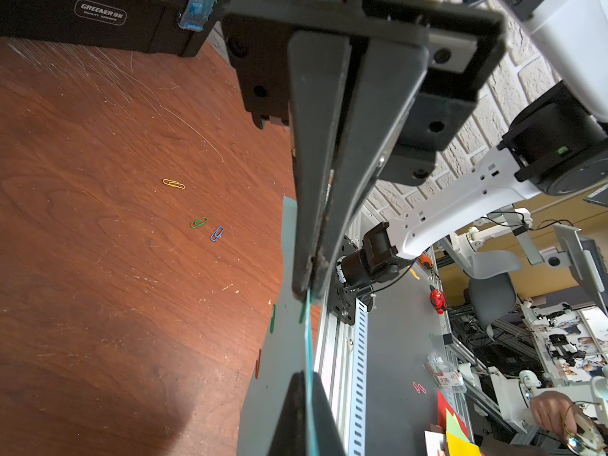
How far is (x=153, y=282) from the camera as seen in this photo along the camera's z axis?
0.927 feet

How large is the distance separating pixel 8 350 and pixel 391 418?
1.709 ft

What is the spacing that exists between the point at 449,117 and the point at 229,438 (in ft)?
1.090

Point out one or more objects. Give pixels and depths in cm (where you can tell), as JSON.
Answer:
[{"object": "green paperclip", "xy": [272, 318]}, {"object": "yellow paperclip", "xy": [173, 184], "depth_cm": 34.9}, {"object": "blue paperclip", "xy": [216, 233], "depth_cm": 36.4}, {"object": "reddish paperclip", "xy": [257, 363]}]

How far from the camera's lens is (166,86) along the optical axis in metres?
0.414

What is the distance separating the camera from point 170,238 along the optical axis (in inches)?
12.47

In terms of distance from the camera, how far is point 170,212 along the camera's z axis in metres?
0.330

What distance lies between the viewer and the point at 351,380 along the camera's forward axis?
42.6 cm

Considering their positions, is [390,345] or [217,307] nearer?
[217,307]

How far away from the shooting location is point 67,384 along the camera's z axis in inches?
8.16

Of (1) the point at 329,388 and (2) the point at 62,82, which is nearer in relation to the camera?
(2) the point at 62,82

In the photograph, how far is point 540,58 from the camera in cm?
48.5

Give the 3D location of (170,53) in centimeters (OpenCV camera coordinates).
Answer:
(-22.3, -27.5, 44.0)

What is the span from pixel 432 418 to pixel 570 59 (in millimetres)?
623

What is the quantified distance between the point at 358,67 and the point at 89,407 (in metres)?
0.299

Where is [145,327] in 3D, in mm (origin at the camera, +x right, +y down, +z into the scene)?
(-161, 95, 260)

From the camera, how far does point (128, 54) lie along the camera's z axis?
388 millimetres

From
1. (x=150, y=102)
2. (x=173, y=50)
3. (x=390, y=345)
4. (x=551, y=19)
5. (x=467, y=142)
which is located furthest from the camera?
(x=467, y=142)
